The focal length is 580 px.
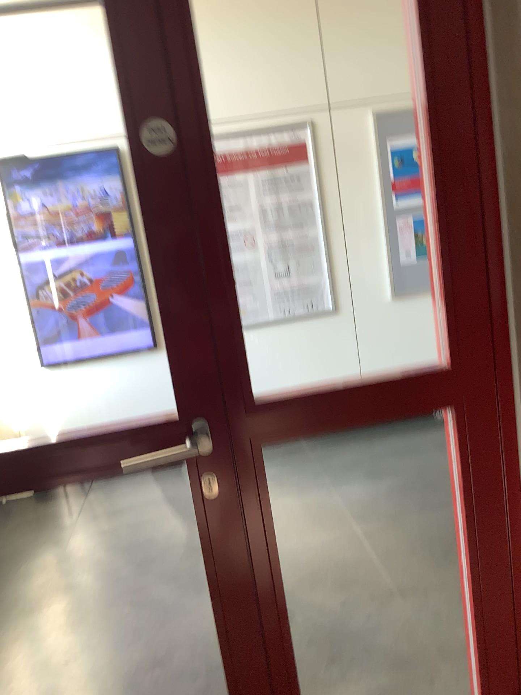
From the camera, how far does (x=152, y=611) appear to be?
2367 millimetres

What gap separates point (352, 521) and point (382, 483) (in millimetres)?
443

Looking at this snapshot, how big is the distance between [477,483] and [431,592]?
1.23 meters

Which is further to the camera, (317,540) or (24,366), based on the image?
(24,366)

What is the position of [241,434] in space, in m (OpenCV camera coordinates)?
(-0.04, 0.17, 1.14)

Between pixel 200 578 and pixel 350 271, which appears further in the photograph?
pixel 350 271

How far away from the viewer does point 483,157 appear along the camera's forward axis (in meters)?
1.11

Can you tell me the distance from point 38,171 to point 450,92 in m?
2.99

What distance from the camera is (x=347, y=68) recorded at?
144 inches

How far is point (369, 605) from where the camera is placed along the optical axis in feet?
7.22

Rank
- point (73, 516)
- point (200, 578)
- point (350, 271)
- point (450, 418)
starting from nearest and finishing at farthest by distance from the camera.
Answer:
point (450, 418), point (200, 578), point (73, 516), point (350, 271)

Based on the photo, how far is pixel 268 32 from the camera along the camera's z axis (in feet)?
11.7

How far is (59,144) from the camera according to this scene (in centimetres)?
349

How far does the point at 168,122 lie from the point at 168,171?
9 cm

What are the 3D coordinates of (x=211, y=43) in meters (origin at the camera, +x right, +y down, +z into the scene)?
(-0.30, -1.84, 3.52)

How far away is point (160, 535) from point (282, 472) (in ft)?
2.88

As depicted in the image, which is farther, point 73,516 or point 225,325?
point 73,516

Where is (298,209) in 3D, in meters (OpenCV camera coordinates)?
(0.24, -0.88, 3.74)

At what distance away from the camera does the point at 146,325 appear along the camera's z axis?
12.0ft

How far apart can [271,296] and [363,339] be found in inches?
27.6

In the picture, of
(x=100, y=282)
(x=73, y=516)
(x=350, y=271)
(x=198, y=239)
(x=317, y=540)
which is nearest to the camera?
(x=198, y=239)

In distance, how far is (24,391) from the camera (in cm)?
368

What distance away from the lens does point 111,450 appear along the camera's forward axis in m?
1.09
